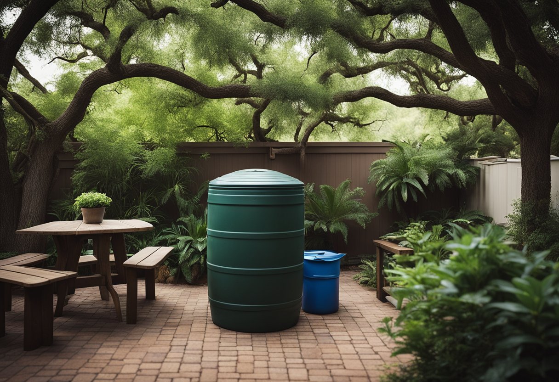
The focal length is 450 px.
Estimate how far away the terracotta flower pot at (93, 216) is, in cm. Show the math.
Endpoints: (81, 212), (105, 212)
Physical size ≈ 27.1 cm
Apparent size = 105 - 81 = 24 px
Distance = focal length × physical size / apparent size = 450 × 27.1 / 24 = 508.1 cm
